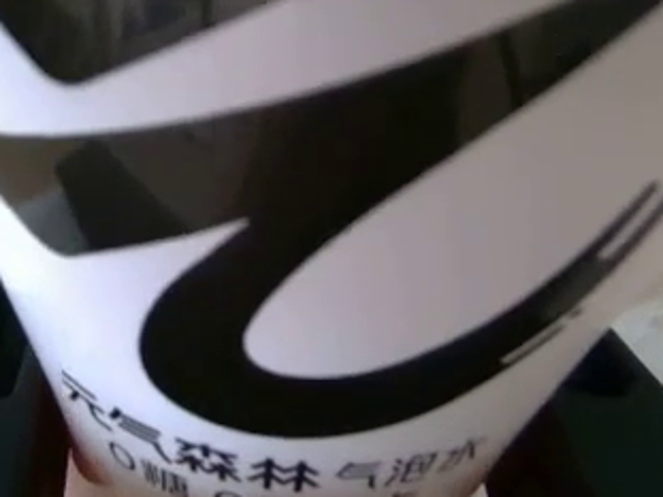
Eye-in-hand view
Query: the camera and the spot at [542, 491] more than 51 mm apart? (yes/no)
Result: Yes
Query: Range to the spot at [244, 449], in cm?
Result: The depth is 6.3 cm.
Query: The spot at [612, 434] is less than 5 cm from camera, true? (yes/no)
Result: No
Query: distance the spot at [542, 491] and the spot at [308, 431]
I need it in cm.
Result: About 3.8 cm apart.
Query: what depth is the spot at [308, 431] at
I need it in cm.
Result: The camera is 6.1 cm from the spot at [308, 431].
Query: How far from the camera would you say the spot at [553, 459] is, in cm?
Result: It's about 8.4 cm away.
